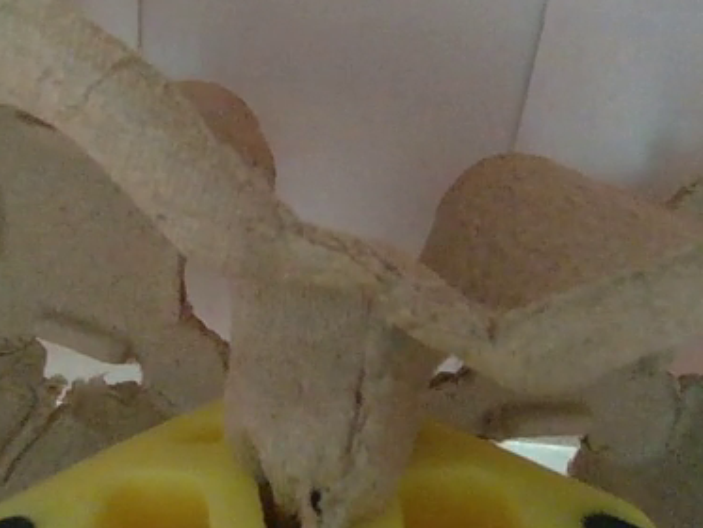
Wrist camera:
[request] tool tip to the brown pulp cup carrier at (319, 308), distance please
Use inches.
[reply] 1.4
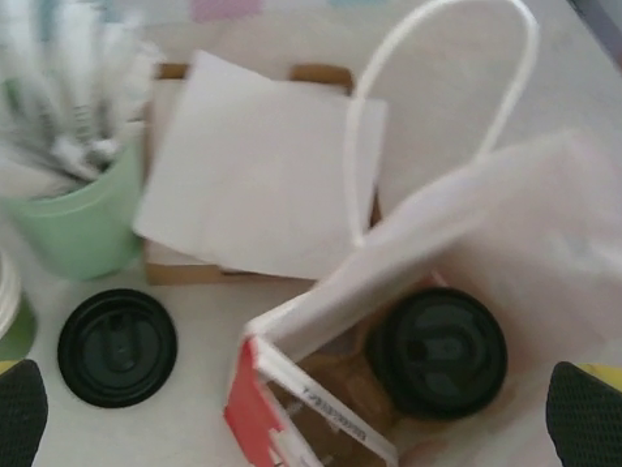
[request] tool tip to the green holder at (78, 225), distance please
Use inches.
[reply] 11.8
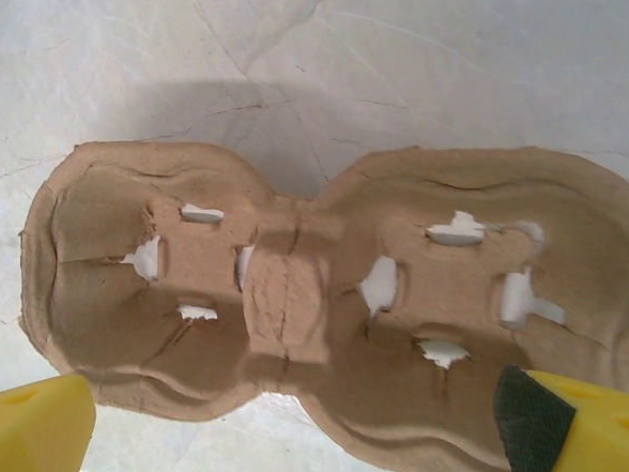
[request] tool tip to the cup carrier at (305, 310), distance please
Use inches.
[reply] 2.0
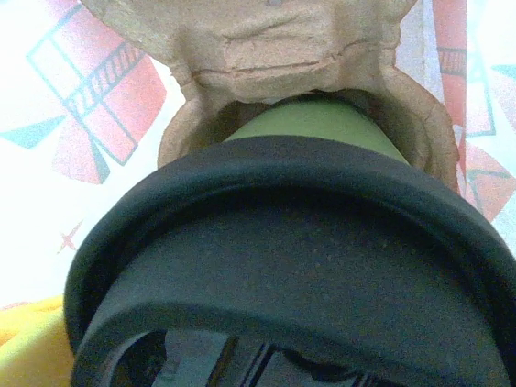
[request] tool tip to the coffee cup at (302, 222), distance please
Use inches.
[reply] 1.6
